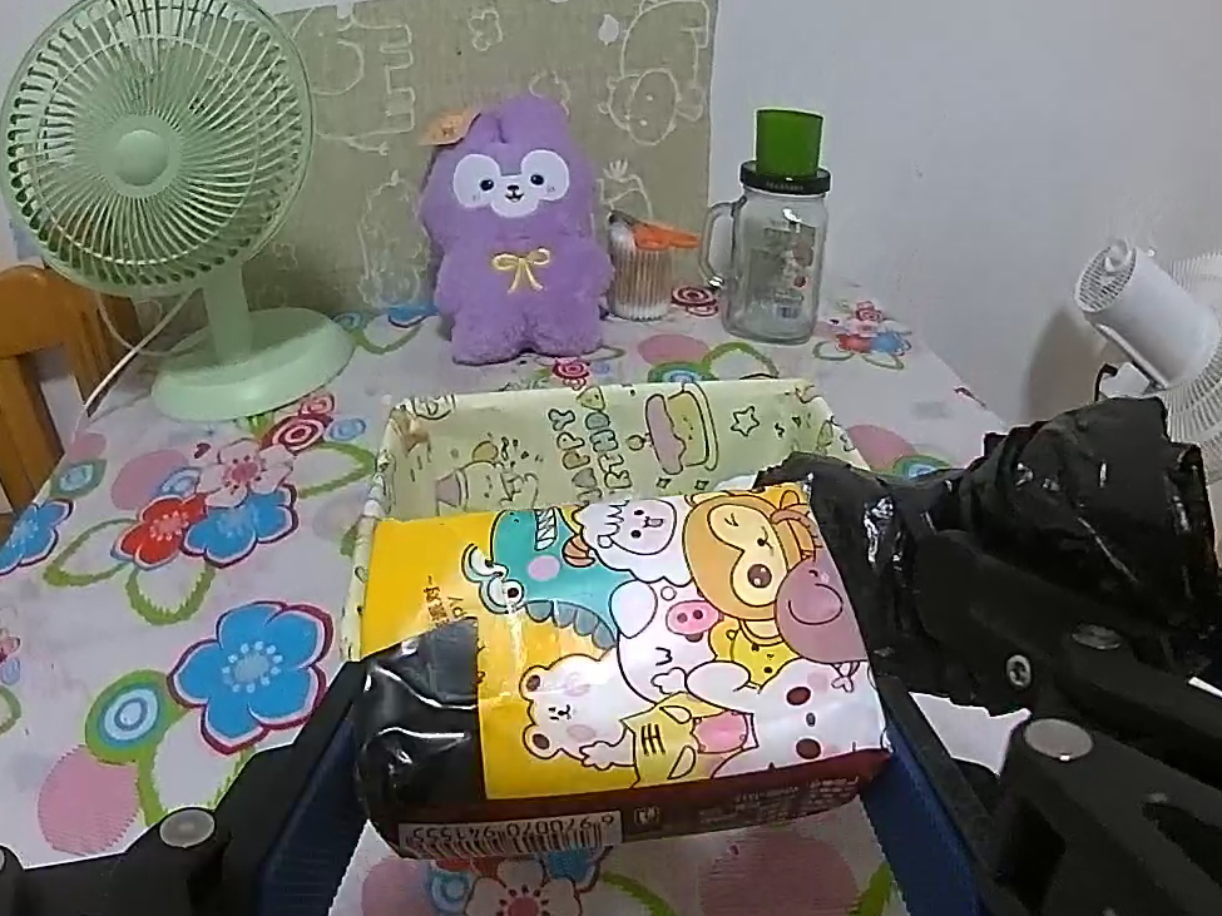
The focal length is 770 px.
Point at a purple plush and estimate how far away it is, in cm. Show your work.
Position in the image: (508, 201)
Endpoints: (436, 244), (591, 218)
Apparent size = sqrt((591 - 436)^2 + (244 - 218)^2) = 157 px
Actual size ≈ 12.4 cm
Distance = focal length * actual size / apparent size = 770 * 12.4 / 157 = 60.8 cm
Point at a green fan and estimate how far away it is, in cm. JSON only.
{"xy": [153, 144], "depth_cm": 36.5}
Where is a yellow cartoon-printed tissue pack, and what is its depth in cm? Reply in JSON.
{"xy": [668, 671], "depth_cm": 10.4}
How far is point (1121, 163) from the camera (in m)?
0.724
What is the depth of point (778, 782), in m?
0.096
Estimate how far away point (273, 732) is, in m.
0.302
